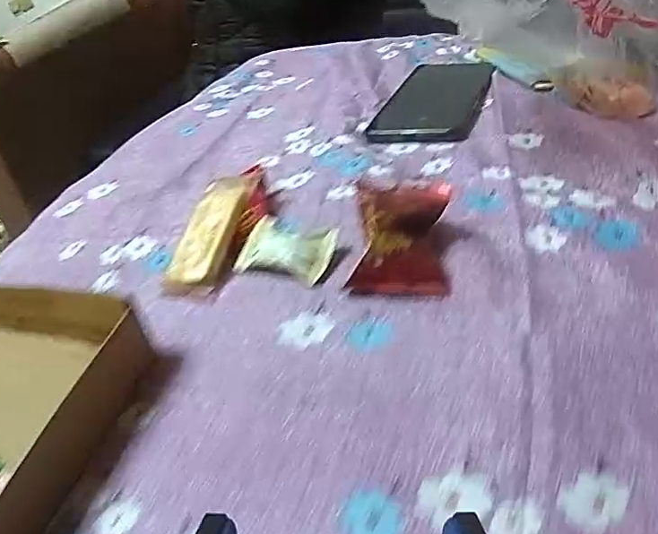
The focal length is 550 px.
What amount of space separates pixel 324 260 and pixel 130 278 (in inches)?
5.45

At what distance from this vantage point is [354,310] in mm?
265

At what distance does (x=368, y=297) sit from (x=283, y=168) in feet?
0.57

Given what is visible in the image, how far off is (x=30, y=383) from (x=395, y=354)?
0.692ft

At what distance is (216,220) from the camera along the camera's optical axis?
0.33 metres

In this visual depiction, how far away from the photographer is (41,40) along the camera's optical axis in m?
1.22

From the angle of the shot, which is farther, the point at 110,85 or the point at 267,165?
the point at 110,85

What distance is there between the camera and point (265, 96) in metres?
0.57

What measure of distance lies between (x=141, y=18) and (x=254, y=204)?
1472 millimetres

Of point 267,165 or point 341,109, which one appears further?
point 341,109

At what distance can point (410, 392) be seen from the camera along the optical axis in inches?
8.57

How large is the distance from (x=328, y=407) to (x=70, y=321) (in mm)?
166

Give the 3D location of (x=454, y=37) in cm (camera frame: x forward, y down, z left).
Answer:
(59.6, -27.4, -14.2)

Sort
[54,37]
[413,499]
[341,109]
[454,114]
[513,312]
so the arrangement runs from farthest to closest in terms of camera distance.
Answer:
[54,37]
[341,109]
[454,114]
[513,312]
[413,499]

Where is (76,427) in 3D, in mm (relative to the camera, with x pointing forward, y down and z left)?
(219, 67, 113)

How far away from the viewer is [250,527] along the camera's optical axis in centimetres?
18.5

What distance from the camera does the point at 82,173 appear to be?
55.40 inches

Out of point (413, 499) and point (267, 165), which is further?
point (267, 165)

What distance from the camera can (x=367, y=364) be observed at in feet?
0.77

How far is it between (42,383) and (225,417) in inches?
5.08

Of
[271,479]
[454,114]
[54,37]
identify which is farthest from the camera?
[54,37]

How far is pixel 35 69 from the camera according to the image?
1.21 metres

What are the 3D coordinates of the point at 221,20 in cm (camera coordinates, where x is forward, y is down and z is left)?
(79.0, -39.2, 16.3)
